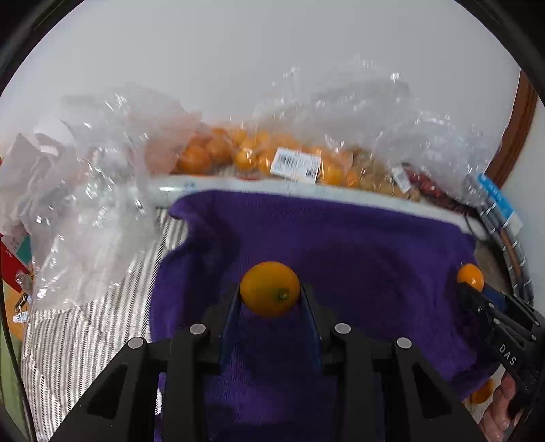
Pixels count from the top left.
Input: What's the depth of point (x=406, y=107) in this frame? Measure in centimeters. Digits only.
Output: 23.8
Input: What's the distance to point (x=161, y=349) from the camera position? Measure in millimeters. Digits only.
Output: 68
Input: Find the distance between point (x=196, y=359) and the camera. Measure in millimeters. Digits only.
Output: 62
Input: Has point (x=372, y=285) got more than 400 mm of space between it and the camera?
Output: no
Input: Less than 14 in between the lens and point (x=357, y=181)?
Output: yes
